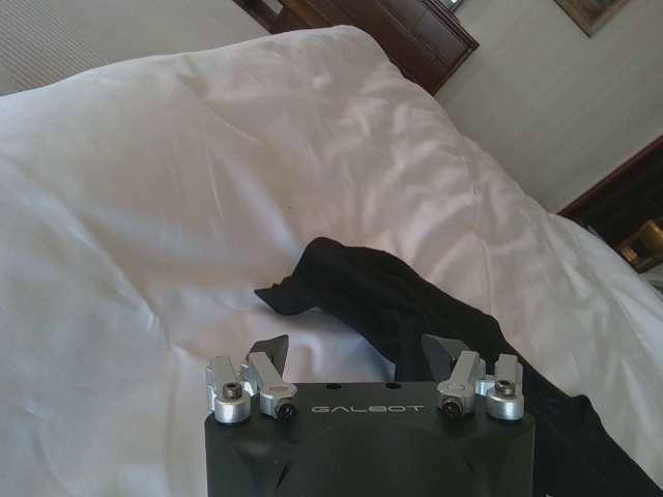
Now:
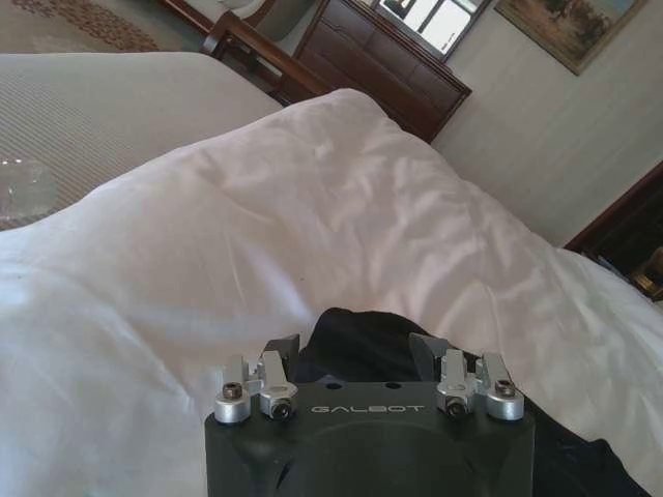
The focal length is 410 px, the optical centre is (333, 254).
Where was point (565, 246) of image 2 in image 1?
[558, 212]
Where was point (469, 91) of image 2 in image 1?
[476, 45]
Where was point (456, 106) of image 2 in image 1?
[461, 60]
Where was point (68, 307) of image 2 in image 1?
[2, 192]
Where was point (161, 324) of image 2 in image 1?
[121, 229]
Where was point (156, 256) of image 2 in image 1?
[121, 154]
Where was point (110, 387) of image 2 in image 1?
[53, 291]
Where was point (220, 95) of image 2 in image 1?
[211, 21]
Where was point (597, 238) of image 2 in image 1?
[590, 207]
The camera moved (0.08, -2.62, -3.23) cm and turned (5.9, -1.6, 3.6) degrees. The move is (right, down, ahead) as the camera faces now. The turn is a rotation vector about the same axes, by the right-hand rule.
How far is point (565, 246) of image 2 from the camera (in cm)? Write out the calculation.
Same point in image 1: (558, 212)
Lens distortion: small
Without the rotation = (558, 212) rotated by (-5.9, 1.6, -3.6) degrees = (570, 240)
Shift in y = 240 - 246 = -6 px, too small to triangulate
Depth ≈ 350.8 cm
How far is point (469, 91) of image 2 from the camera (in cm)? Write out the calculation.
Same point in image 1: (476, 45)
Lens distortion: small
Without the rotation = (476, 45) rotated by (-5.9, 1.6, -3.6) degrees = (470, 86)
Shift in y = 86 - 91 = -5 px, too small to triangulate
Depth ≈ 273.4 cm
